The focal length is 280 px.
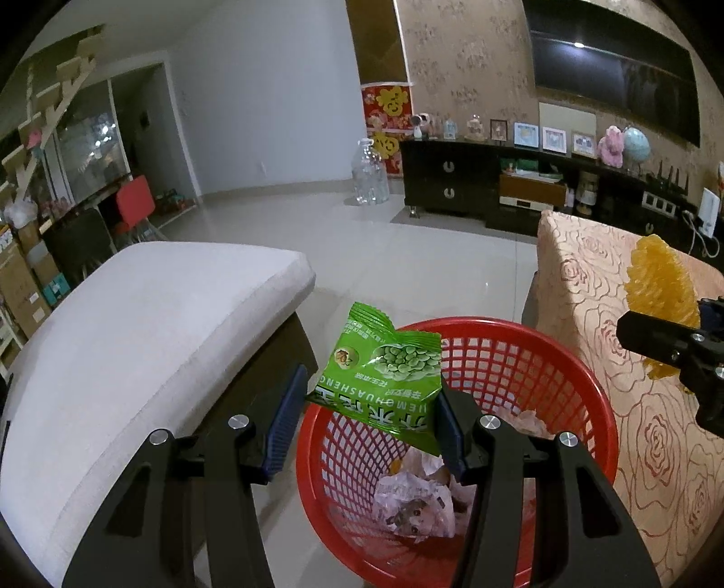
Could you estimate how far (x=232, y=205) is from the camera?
239.9 centimetres

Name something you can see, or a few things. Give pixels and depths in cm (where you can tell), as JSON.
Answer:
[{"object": "white cushion", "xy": [136, 344], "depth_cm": 29.5}, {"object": "green snack packet", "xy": [389, 367], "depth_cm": 11.3}, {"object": "red mesh basket", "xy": [521, 344]}, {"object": "clear water jug", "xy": [369, 174]}, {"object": "dark TV cabinet", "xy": [492, 190], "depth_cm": 120.4}]

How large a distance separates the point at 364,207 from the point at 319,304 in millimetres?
945

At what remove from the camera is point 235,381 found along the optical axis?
37.5 centimetres

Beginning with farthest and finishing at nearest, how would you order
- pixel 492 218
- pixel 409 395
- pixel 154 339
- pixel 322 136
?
pixel 322 136 → pixel 492 218 → pixel 154 339 → pixel 409 395

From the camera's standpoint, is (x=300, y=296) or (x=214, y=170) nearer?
(x=300, y=296)

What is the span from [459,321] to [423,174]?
1279mm

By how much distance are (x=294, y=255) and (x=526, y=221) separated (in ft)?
4.11

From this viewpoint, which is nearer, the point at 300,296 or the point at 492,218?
the point at 300,296

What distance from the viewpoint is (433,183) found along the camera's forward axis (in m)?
1.31

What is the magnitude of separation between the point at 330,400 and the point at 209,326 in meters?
0.28

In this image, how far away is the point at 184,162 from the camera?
8.691 feet

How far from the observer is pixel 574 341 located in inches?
10.15

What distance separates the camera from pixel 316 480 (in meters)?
0.14

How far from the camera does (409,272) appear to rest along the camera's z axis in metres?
1.10

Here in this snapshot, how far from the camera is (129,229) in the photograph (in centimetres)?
145.4

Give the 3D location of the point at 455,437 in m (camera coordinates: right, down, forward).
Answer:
(0.028, 0.041, 0.074)

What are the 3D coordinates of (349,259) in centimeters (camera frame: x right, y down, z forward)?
(-5.9, -18.8, 124.8)
